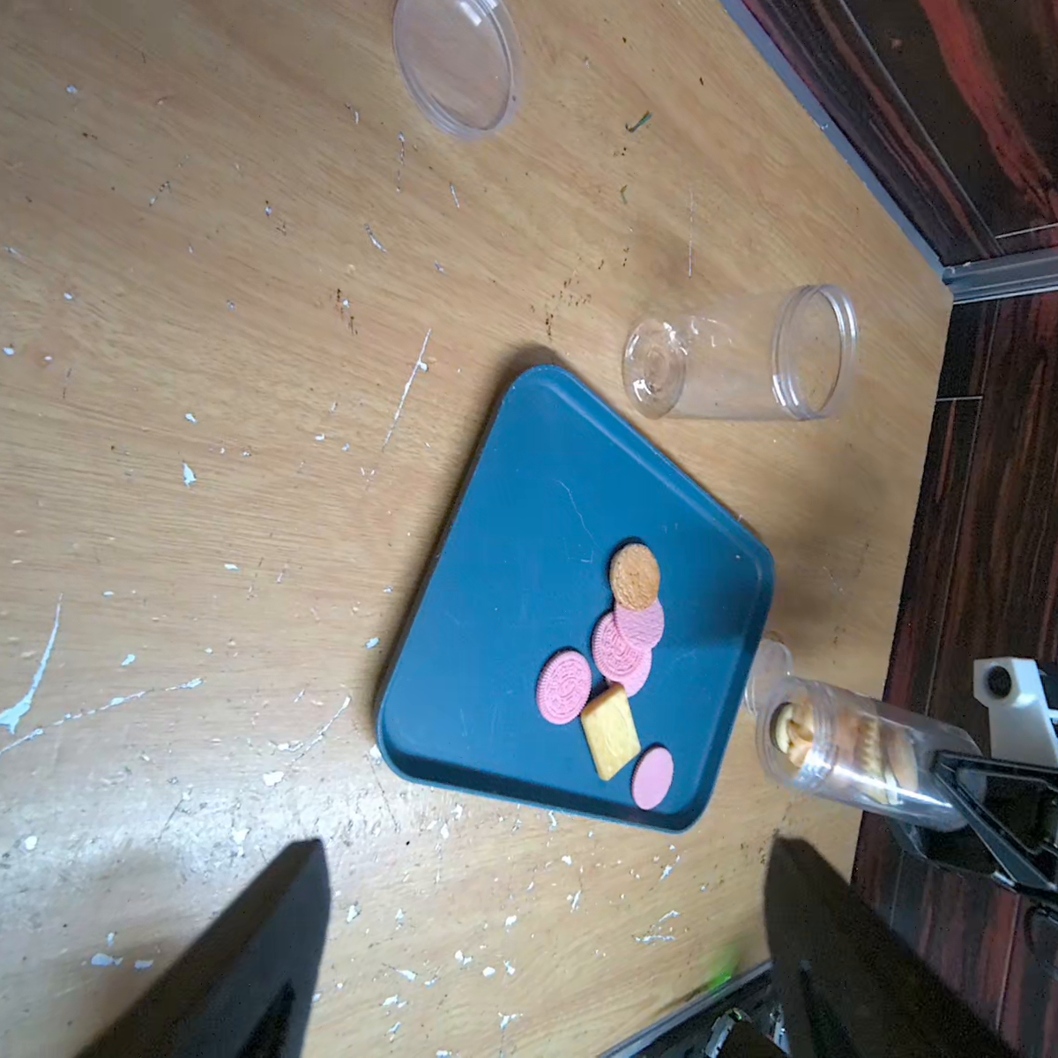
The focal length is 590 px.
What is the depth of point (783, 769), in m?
0.343
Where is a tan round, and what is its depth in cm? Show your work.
Pixel: (633, 578)
Edge pixels: (627, 542), (641, 610)
Apparent span = sqrt((641 - 627)^2 + (610 - 542)^2) = 69 px
Real span ≈ 4.4 cm
Depth = focal length * real span / apparent span = 590 * 4.4 / 69 = 37.6 cm
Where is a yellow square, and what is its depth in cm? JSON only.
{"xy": [611, 733], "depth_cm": 39.2}
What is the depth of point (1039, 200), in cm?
56.4
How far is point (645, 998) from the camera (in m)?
0.473
